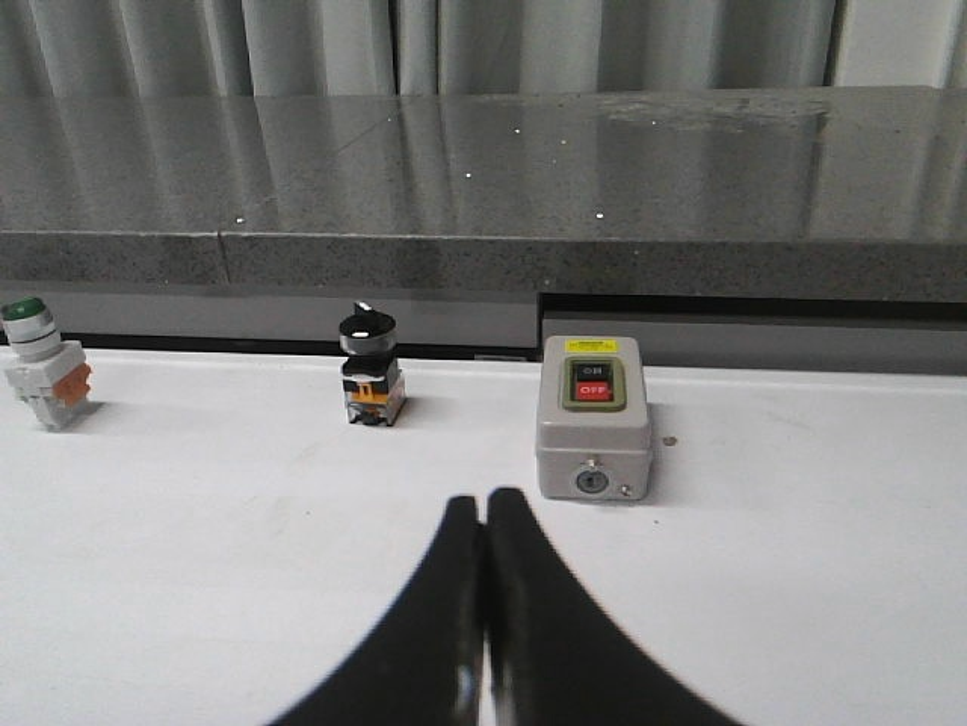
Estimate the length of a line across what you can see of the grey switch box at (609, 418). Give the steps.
True size: about 5.5 cm
Opposite edges: (538, 418), (648, 418)
Size in the image = 648 - 538 = 110 px
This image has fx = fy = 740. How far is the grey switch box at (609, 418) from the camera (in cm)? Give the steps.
Distance from the camera = focal length * true size / size in the image = 740 * 5.5 / 110 = 37.0 cm
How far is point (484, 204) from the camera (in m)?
0.563
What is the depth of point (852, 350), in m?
0.502
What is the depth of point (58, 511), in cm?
40.5
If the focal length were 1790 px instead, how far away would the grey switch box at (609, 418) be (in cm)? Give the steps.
Distance from the camera = focal length * true size / size in the image = 1790 * 5.5 / 110 = 89.5 cm
